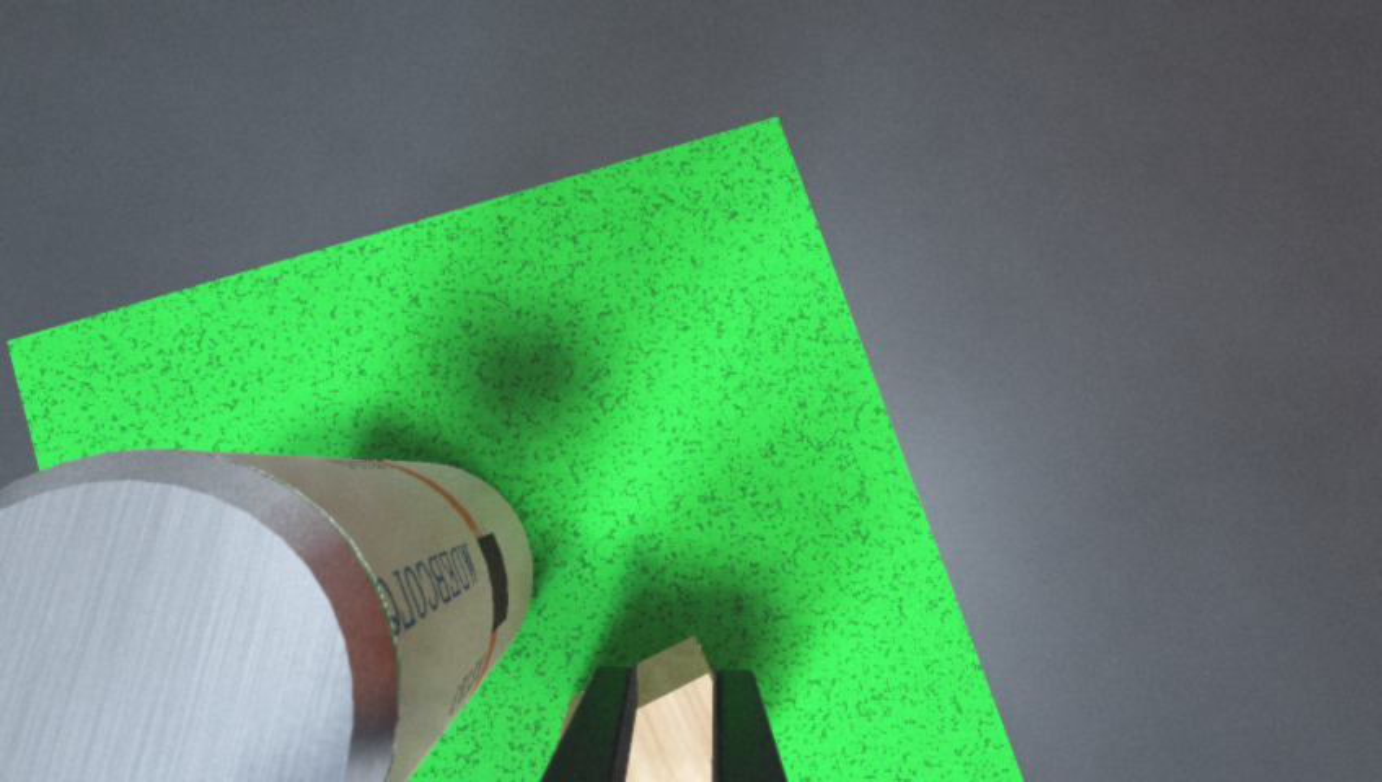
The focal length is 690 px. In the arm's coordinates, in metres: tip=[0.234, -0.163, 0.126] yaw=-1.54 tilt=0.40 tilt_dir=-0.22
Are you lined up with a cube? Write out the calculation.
Cube: at (670, 717)
Where the gripper would land: (657, 583)
Gap right in the picture ≈ 0.002 m
Gap up in the picture ≈ -0.025 m
Picture right, in the arm's axes = (cos(yaw), sin(yaw)) = (cos(-1.54), sin(-1.54)) = (0.031, -1.000)
Picture up, in the arm's axes = (-sin(yaw), cos(yaw)) = (1.000, 0.031)
Move = gap right · picture right + gap up · picture up = 0.002 · (0.031, -1.000) + (-0.025) · (1.000, 0.031) = (-0.025, -0.003) m
Goal = tip + move = (0.234, -0.163) + (-0.025, -0.003) = (0.209, -0.166) m
Distance to move = √((-0.025)² + (-0.003)²) = 0.025 m
Lined up (within 0.02 m)? 0.025 ≥ 0.02, so no
